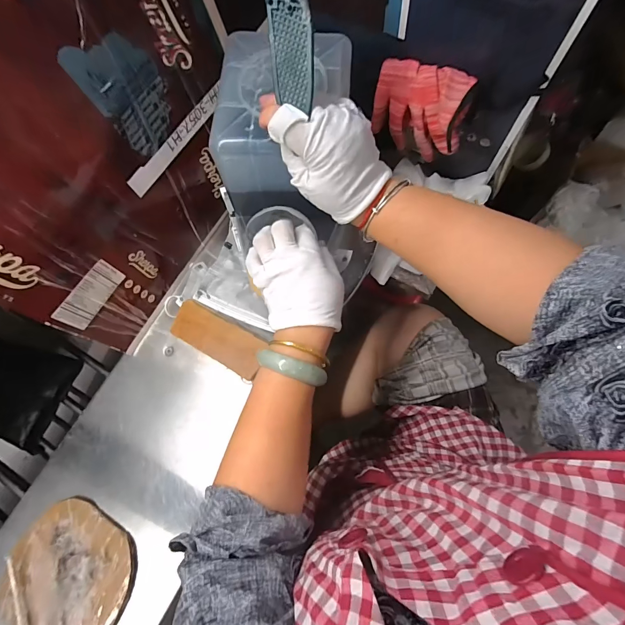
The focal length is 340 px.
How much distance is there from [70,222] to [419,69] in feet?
1.267

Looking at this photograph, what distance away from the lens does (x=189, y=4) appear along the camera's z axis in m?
0.343

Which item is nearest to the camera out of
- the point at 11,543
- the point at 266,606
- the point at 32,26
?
the point at 266,606

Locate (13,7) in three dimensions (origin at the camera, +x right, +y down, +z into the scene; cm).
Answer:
(-21.3, -21.8, 24.6)

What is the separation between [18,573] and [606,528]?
22.90 inches

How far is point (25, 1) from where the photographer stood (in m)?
0.249

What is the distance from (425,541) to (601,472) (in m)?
0.130

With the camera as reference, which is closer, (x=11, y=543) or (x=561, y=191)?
(x=11, y=543)

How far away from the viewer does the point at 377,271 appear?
0.451 meters

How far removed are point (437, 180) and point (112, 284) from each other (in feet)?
1.468

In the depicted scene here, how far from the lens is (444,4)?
0.305 metres

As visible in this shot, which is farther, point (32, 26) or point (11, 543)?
point (11, 543)

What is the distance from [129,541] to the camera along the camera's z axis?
1.339 ft

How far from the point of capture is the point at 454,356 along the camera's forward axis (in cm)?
51.2

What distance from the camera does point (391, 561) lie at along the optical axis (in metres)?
0.237

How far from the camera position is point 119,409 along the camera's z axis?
46.7 centimetres

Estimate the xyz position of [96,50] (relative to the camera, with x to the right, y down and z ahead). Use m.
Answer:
(-0.185, -0.224, 0.294)

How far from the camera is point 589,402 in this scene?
202 mm

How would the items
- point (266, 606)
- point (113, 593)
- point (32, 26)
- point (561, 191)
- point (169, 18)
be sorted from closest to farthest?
point (266, 606) < point (32, 26) < point (169, 18) < point (113, 593) < point (561, 191)

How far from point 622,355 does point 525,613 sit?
0.155m

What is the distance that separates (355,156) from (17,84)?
26.8 centimetres

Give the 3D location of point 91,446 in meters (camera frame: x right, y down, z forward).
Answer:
(-0.294, 0.179, 0.456)

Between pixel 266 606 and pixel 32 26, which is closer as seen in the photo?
pixel 266 606
